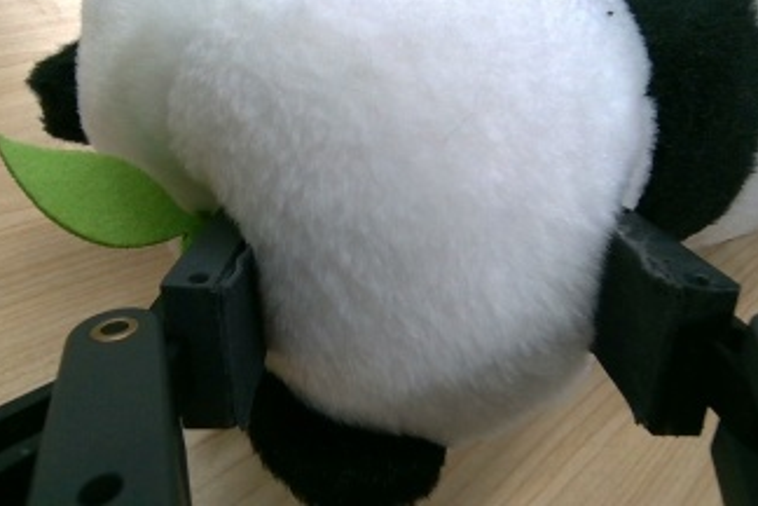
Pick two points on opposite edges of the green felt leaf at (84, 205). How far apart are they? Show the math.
True size: about 2.0 cm
Opposite edges: (71, 233), (109, 157)
Size in pixels = sqrt((109 - 71)^2 + (233 - 157)^2) = 85 px
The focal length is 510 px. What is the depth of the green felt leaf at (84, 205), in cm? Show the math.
Distance = focal length * true size / size in pixels = 510 * 2.0 / 85 = 12.0 cm
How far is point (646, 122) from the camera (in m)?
0.106
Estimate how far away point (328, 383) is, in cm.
8.4
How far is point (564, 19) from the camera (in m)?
0.093
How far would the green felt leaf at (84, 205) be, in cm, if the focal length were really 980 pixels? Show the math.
Distance = focal length * true size / size in pixels = 980 * 2.0 / 85 = 23.1 cm
